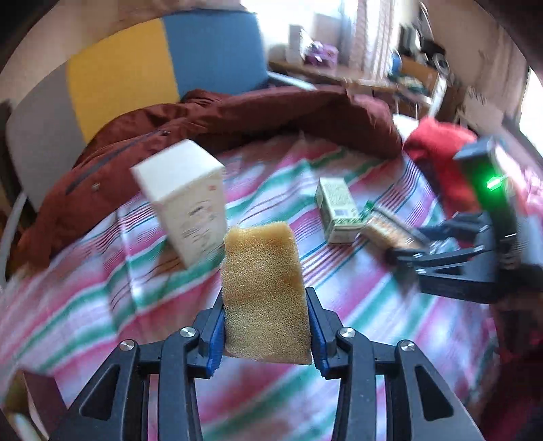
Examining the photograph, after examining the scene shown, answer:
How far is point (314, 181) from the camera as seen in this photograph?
26.3 cm

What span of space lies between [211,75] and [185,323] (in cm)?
78.9

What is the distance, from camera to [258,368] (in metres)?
0.141

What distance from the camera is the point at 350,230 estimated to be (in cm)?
19.3

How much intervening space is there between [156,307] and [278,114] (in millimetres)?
292

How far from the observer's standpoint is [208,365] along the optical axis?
0.065 metres

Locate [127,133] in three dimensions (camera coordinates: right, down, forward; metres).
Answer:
(-0.247, -0.184, 0.276)

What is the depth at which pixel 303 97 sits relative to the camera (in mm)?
251

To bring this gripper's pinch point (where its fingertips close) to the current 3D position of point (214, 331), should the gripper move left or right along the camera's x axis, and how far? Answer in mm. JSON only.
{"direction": "left", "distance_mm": 22}

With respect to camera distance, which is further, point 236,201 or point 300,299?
point 236,201

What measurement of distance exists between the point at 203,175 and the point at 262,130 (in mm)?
213

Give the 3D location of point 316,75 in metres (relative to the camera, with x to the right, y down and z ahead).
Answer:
(0.209, -0.687, 0.671)

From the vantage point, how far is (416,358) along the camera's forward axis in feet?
0.174

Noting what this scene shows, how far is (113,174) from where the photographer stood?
20.4 cm

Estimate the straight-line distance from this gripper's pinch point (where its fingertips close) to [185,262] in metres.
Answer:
0.089

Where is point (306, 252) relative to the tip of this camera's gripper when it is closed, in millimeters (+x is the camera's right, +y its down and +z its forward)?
(40, -19, 75)

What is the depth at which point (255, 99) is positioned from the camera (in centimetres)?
24.8

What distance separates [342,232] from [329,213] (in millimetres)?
24

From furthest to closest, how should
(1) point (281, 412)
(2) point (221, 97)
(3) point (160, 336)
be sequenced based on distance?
(2) point (221, 97) → (3) point (160, 336) → (1) point (281, 412)

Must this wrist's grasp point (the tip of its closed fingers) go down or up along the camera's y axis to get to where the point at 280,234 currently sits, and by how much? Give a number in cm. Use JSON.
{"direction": "up", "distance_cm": 3.6}

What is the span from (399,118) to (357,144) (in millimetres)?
362

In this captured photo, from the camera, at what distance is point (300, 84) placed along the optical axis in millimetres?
591

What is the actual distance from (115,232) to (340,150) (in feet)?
1.169

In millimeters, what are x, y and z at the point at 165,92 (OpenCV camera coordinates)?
(-351, -498, 530)

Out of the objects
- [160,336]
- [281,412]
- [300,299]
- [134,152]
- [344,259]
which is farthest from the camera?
[134,152]

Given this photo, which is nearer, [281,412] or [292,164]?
[281,412]
